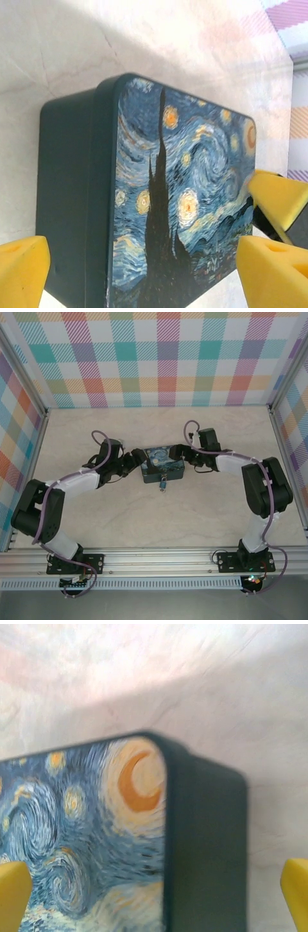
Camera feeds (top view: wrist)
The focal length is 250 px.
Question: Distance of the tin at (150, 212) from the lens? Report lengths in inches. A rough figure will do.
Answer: 5

